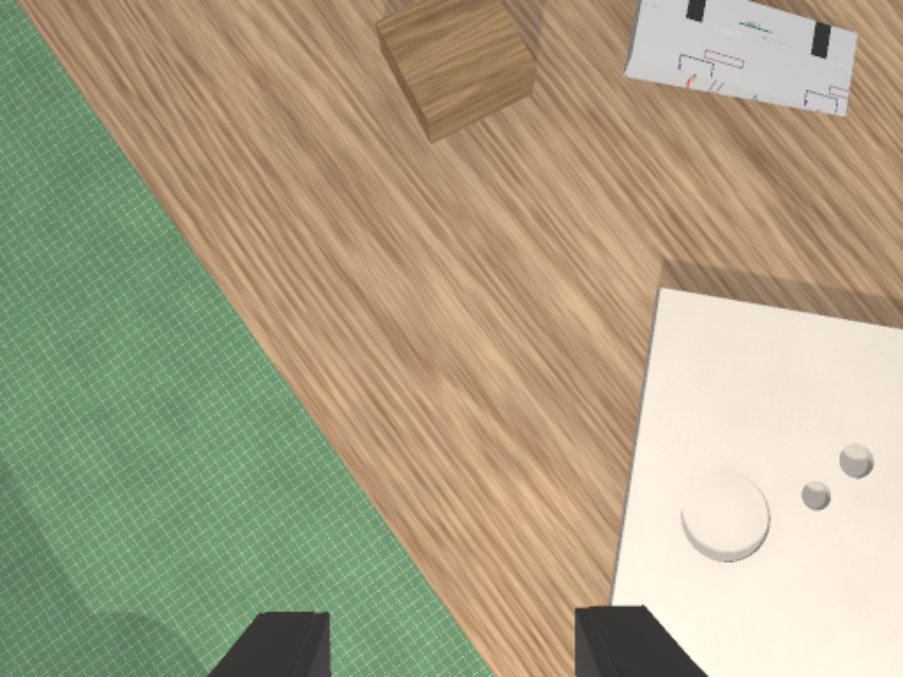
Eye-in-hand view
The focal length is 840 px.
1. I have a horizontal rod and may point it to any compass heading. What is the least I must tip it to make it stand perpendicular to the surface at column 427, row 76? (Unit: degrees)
90
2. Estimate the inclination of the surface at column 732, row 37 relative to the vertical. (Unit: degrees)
79
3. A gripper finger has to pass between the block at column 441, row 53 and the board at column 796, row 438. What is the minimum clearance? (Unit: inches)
5
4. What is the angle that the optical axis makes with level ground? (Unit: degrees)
82
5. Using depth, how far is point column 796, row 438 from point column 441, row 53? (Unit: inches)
9
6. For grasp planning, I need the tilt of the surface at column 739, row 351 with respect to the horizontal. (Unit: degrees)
0
